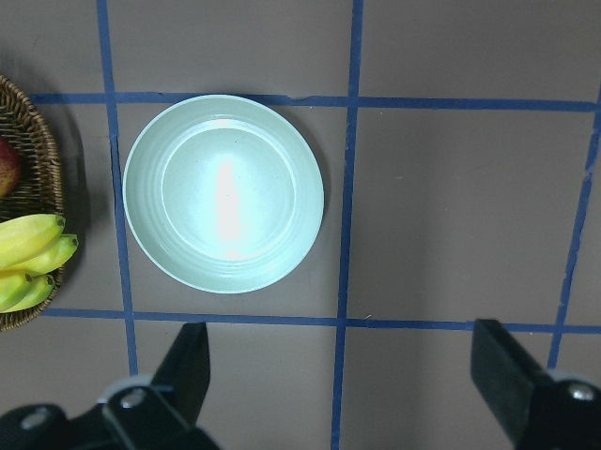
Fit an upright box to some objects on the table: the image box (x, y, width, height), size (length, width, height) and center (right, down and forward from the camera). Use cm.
1. light green plate: [123, 95, 201, 197]; [19.3, 19.1, 2.3]; [-7.6, -2.7, 44.5] cm

